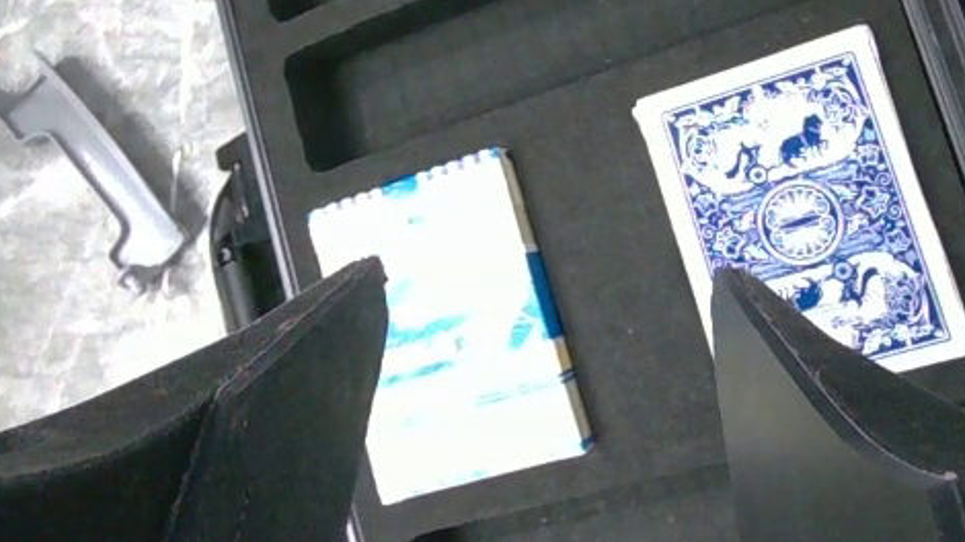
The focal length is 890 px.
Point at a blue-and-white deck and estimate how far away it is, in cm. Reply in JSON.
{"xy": [805, 196], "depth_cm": 23.9}
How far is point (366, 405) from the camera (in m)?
0.136
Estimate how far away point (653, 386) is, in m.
0.250
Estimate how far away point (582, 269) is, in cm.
25.7
